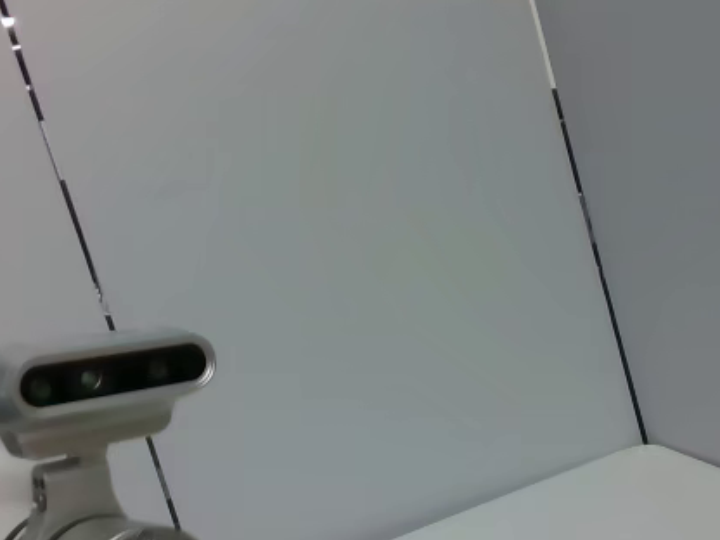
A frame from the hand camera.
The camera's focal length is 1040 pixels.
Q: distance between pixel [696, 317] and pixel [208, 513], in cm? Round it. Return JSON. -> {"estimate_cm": 41}
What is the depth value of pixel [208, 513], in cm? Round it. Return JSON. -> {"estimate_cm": 84}
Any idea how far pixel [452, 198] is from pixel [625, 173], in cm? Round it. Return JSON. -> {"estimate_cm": 14}
